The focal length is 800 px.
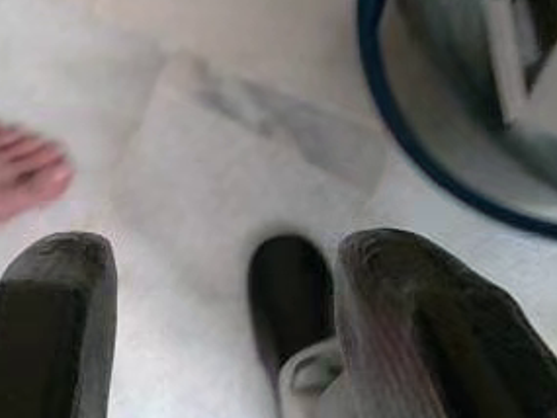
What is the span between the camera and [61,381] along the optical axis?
0.064m

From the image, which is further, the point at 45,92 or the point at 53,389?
the point at 45,92

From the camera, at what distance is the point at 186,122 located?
0.671 meters

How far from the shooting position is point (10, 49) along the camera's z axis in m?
0.671

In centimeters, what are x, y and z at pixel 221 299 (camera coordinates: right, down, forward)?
(-4.9, 7.6, 66.2)

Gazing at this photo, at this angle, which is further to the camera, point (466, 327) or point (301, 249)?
point (301, 249)

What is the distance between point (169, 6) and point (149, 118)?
0.098 metres

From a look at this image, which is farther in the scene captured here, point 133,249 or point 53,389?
point 133,249

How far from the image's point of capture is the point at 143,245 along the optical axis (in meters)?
0.665

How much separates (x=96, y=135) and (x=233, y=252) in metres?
0.155

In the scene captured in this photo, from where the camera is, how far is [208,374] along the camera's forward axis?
0.657m

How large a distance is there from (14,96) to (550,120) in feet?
1.532

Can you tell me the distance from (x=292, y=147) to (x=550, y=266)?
0.741 feet

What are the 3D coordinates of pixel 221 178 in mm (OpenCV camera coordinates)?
(-49, -26, 669)

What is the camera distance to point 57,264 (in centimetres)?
8.1

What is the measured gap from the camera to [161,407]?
65.4cm

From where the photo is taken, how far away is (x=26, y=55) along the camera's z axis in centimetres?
67.0

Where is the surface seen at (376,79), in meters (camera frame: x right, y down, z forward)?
(0.056, -0.077, 0.479)

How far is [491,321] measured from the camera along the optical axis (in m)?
0.076
